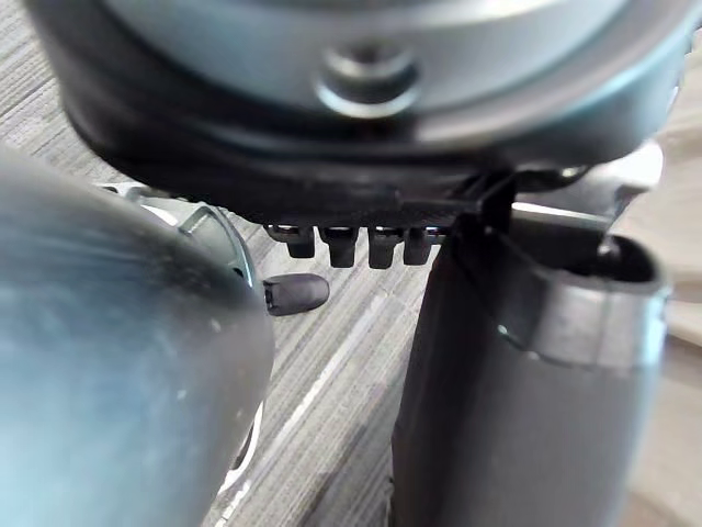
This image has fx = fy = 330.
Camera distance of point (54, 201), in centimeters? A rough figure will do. ~9 centimeters
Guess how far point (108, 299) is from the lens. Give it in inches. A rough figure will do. ~3 inches
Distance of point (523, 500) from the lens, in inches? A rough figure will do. ~2 inches
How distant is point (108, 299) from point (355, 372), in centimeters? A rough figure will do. ~55 centimeters
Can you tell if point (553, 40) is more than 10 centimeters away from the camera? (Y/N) N
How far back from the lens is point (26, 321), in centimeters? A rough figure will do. ~6 centimeters
